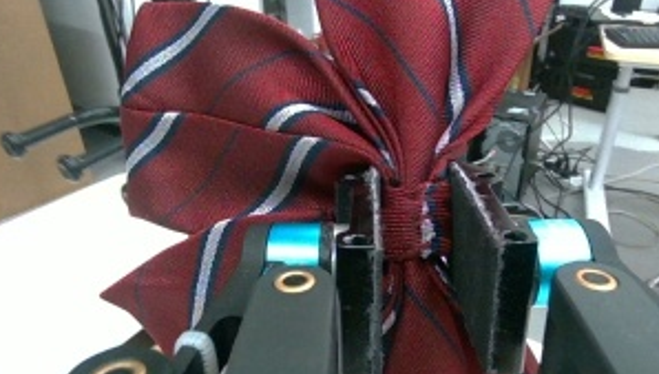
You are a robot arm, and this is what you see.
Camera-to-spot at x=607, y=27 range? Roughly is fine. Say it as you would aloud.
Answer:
forty-eight inches
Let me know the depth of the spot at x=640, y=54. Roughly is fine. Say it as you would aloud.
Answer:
forty-two inches
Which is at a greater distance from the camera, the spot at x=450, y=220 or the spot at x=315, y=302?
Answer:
the spot at x=450, y=220
